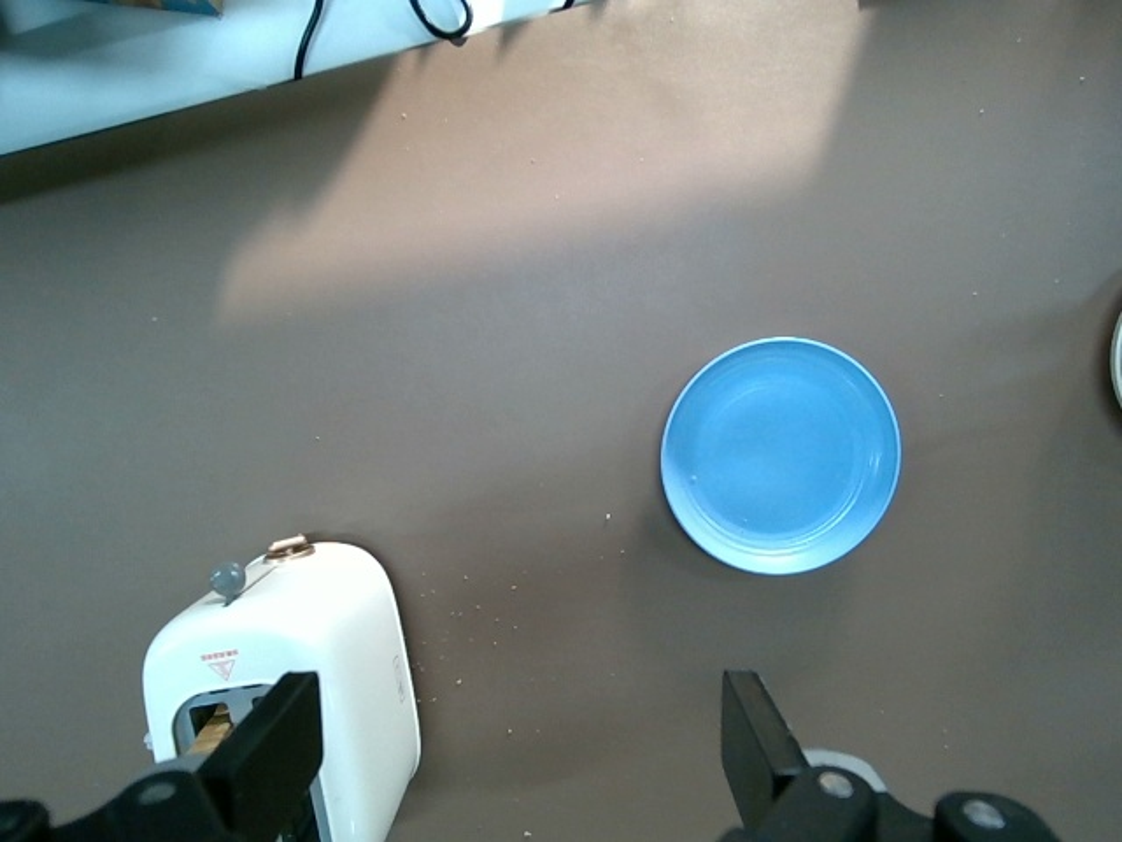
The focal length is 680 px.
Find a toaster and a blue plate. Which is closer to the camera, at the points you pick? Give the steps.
Toaster: pixel (335, 651), depth ≈ 44.9 cm
Blue plate: pixel (781, 456), depth ≈ 57.7 cm
Comparison: 44.9 < 57.7
Closer: toaster
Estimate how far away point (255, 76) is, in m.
0.55
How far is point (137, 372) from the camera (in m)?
0.58
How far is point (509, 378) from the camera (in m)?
0.58
